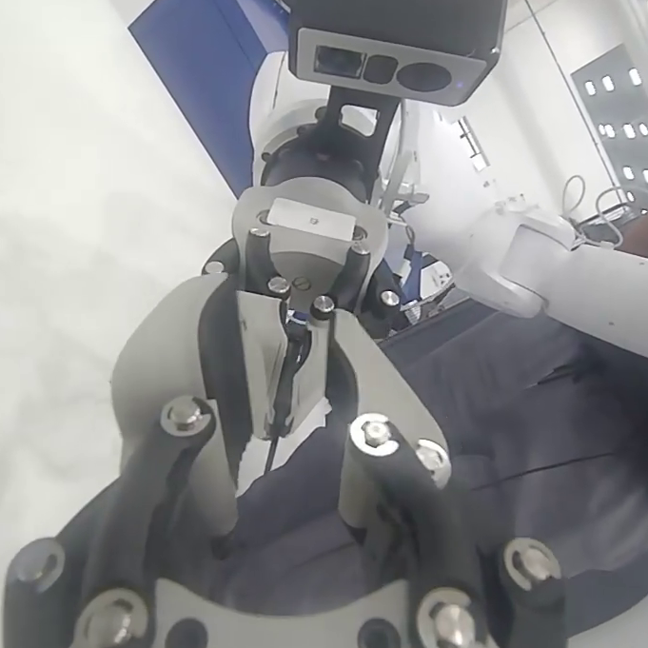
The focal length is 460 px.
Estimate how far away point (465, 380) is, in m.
0.69
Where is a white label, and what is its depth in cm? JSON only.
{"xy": [285, 212], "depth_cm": 21.3}
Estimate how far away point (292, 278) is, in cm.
20.3
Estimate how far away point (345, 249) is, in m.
0.20
